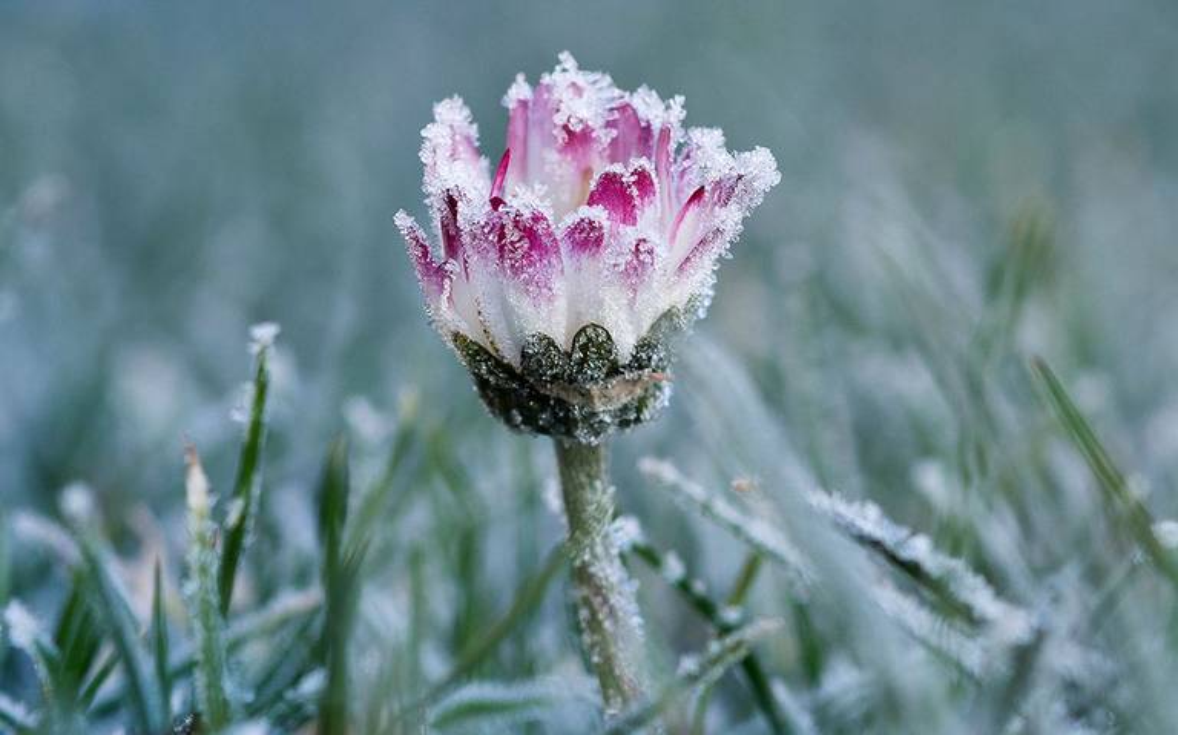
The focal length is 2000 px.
**Question:** Tell me the distance from the viewpoint to the spot at (608, 358). (Unit: mm) Roughly is fine. Say it as you would aloud.
**Answer:** eighty-three millimetres

**Question:** Depth of the flower stem located at (602, 577) from the viewer in mm? Roughly is fine. Say it as you would aloud.
**Answer:** eighty-seven millimetres

**Question:** Less than 200 millimetres from the camera: is that where the spot at (733, 172) is? Return a boolean.
**Answer:** true

**Question:** Estimate the real-world distance between the blade of grass in foreground located at (247, 476) and the flower stem located at (602, 577). (Unit: mm) Roughly is fine. Say it as you would aloud.
**Answer:** seventeen millimetres

